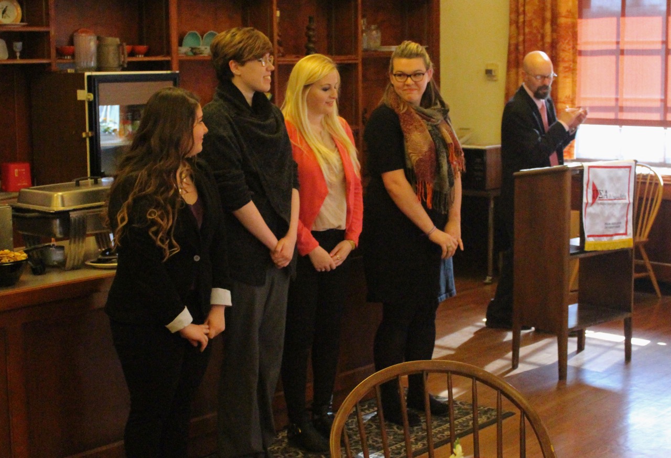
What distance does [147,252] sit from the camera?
2270mm

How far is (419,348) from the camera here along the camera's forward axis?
3.28 meters

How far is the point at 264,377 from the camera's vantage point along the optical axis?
9.29 ft

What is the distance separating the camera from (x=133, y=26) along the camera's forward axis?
17.2ft

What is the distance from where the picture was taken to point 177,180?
2.35 metres

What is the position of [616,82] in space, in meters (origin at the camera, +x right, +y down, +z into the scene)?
(1.96, -1.03, 5.96)

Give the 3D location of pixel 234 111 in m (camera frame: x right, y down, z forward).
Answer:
(-0.31, -0.36, 2.63)

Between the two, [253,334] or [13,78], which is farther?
[13,78]

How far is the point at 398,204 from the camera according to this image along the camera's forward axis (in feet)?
10.3

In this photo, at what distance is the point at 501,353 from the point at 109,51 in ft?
8.92

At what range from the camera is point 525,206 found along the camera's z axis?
4.01 metres

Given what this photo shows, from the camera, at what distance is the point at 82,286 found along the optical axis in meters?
2.64

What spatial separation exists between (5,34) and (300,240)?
108 inches

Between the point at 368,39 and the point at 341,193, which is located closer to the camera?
the point at 341,193

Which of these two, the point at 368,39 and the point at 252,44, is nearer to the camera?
the point at 252,44

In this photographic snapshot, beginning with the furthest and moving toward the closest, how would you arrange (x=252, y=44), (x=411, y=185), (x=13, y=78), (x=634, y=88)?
(x=634, y=88) > (x=13, y=78) > (x=411, y=185) > (x=252, y=44)

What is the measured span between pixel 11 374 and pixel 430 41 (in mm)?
4870

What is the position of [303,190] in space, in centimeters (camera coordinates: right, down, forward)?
(-11, -13, 294)

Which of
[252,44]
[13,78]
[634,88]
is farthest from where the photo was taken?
[634,88]

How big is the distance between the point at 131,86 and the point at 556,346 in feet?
8.96

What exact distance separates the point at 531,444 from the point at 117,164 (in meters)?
1.85

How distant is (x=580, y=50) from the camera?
6.07 meters

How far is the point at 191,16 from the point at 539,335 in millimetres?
2939
